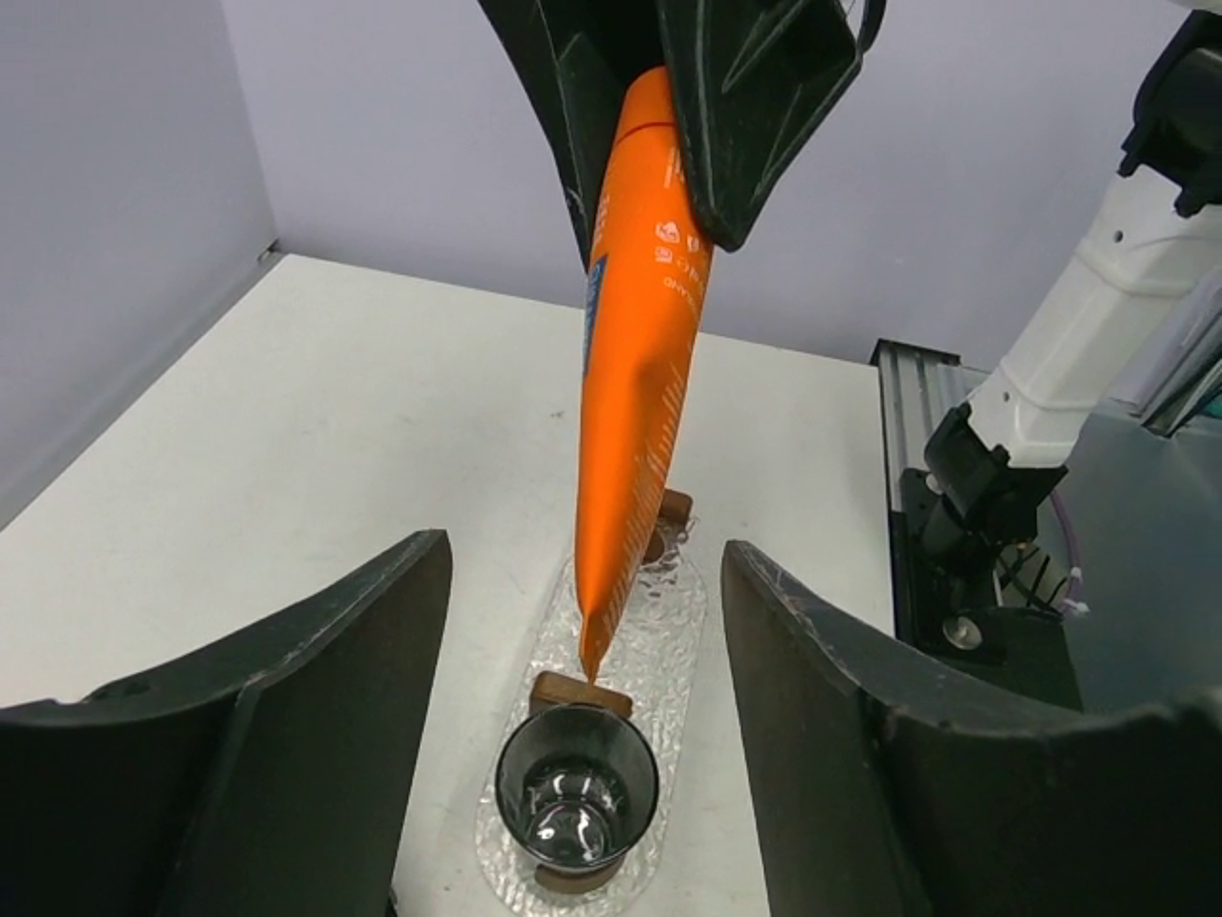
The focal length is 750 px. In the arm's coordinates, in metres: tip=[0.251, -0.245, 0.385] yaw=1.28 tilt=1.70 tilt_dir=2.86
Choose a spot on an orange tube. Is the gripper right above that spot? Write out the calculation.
Orange tube: pixel (652, 256)
Spot straight below the gripper: (581, 553)
Gap right in the image ≈ 0.011 m
Gap up in the image ≈ 0.049 m
Image right, in the arm's axes = (cos(yaw), sin(yaw)) = (cos(1.28), sin(1.28)) = (0.287, 0.958)
Image up, in the arm's axes = (-sin(yaw), cos(yaw)) = (-0.958, 0.287)
Move = gap right × image right + gap up × image up = 0.011 × (0.287, 0.958) + 0.049 × (-0.958, 0.287) = (-0.044, 0.025) m
Target = tip + move = (0.251, -0.245) + (-0.044, 0.025) = (0.207, -0.220) m
Length of the move = √((-0.044)² + 0.025²) = 0.051 m
Lined up (within 0.02 m)? 0.051 ≥ 0.02, so no
